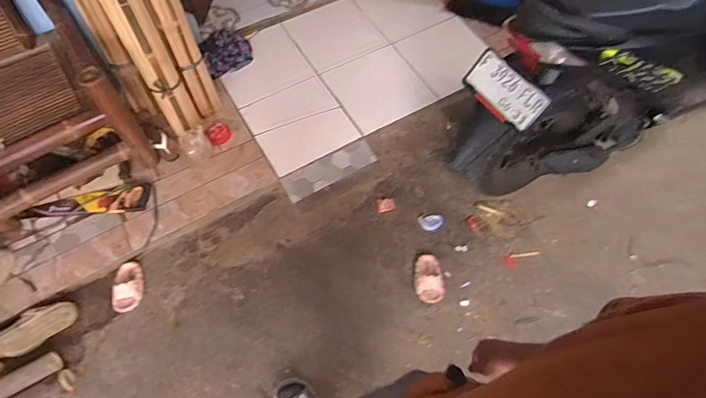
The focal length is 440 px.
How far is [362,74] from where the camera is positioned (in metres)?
2.14

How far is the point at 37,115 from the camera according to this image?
178.9 cm

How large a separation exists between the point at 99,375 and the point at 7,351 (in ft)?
1.07

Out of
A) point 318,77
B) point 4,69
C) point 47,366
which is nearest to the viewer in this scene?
point 47,366

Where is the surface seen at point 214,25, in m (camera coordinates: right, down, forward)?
(-0.694, -0.869, 2.189)

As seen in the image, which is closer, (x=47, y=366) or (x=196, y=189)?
(x=47, y=366)

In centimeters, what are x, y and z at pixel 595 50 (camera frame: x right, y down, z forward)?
(67.2, -40.9, 121.1)

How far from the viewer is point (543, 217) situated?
1.84 m

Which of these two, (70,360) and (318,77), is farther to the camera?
(318,77)

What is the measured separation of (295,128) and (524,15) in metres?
1.04

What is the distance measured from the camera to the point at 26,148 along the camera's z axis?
4.883 feet

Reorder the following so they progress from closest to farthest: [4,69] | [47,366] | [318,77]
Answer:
[47,366] → [4,69] → [318,77]

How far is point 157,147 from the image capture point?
185.8 centimetres

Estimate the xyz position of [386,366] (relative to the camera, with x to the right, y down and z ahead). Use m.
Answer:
(0.117, 0.584, 1.533)

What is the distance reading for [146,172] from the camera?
184.5 cm

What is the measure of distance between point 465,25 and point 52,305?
2315 mm

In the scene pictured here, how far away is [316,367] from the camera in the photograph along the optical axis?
1.53 m

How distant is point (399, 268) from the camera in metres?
1.69

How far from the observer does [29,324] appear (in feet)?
5.01

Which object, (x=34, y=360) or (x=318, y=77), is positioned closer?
(x=34, y=360)

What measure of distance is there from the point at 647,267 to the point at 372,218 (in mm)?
1065

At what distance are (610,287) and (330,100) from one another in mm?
1423

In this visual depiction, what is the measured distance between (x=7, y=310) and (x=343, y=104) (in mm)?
1563
